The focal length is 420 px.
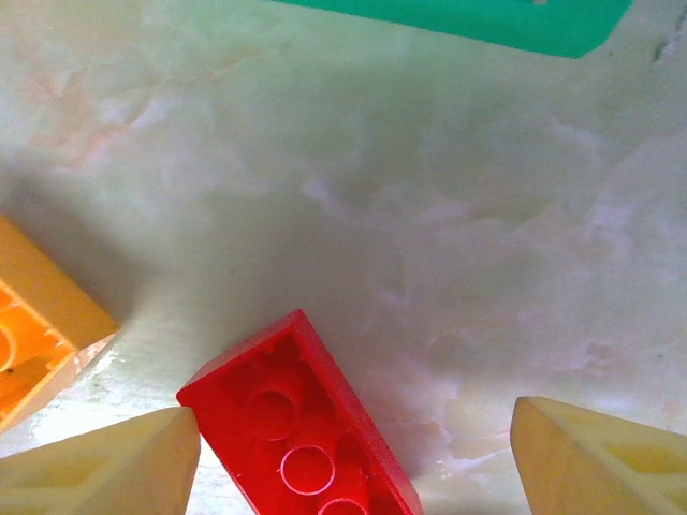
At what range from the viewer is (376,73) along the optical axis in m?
0.110

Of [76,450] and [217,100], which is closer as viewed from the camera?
[76,450]

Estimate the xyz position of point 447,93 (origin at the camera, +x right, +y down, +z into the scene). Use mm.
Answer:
(27, -44, 111)

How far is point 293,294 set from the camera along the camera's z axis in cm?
11.6

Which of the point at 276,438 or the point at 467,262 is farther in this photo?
the point at 467,262

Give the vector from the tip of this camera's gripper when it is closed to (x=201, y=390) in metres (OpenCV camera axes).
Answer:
(-0.034, -0.007, 0.000)

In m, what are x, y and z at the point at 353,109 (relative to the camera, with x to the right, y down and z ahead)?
(0.002, -0.039, 0.111)

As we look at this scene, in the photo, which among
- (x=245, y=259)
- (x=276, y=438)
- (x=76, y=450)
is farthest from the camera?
(x=245, y=259)

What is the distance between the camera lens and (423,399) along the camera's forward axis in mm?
119

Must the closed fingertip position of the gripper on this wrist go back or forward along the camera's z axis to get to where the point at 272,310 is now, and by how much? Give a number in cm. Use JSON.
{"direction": "forward", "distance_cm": 2.3}

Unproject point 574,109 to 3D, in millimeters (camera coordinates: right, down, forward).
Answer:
(62, -40, 112)

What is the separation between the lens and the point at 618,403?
0.394 feet

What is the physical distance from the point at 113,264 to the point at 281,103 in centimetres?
6.4

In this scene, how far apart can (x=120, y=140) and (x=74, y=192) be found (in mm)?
19

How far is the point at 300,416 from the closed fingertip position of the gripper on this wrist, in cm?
1.2

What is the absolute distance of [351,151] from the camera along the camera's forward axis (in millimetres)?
112

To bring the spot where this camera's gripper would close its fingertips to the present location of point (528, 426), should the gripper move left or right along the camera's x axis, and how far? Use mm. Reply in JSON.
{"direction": "right", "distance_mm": 35}

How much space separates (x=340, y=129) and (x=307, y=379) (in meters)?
0.065

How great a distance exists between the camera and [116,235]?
0.113 metres

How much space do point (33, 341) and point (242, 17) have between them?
0.097 meters

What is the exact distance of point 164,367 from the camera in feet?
0.385

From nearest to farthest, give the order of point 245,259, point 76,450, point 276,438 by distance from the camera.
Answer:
point 76,450 < point 276,438 < point 245,259

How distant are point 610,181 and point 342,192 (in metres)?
0.073

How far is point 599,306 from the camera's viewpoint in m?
0.117

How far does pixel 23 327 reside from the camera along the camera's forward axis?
3.89 inches

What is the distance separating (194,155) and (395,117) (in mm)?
55
